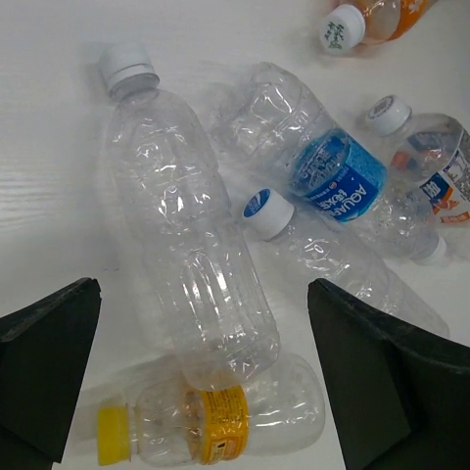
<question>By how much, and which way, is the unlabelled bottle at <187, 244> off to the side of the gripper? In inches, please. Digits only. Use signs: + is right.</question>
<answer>-0.5</answer>
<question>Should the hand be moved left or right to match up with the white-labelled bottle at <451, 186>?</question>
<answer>right</answer>
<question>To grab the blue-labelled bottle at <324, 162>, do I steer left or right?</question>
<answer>right</answer>
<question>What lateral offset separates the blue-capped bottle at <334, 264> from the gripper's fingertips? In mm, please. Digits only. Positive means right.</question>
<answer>+90</answer>
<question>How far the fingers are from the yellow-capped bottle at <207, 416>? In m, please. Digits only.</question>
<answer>0.119</answer>
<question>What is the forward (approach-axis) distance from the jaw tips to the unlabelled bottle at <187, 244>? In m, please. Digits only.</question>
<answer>0.060</answer>
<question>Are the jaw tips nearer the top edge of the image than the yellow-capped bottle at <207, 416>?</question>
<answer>yes</answer>
